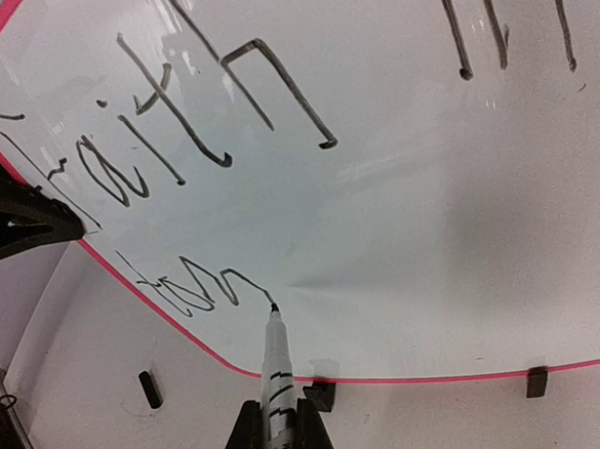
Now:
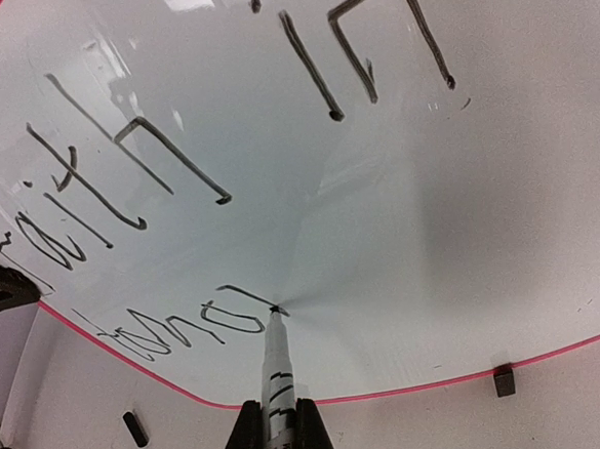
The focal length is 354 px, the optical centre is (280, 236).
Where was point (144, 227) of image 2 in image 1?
[228, 164]
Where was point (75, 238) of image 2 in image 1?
[142, 170]
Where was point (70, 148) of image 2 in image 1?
[165, 65]
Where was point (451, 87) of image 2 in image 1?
[572, 69]
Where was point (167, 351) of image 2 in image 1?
[210, 307]
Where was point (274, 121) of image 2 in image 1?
[404, 67]
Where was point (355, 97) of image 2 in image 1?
[487, 60]
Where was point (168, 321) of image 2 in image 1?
[222, 274]
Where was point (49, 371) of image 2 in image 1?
[66, 321]
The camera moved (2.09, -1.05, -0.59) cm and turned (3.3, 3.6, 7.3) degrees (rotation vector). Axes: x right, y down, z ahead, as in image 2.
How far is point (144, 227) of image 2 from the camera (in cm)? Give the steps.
Match in image 1: (228, 164)
Lens distortion: too large to triangulate
Depth by eye ~ 11.5 cm
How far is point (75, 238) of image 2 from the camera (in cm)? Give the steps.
Match in image 1: (142, 170)
Lens distortion: too large to triangulate
Depth by eye ~ 12.3 cm
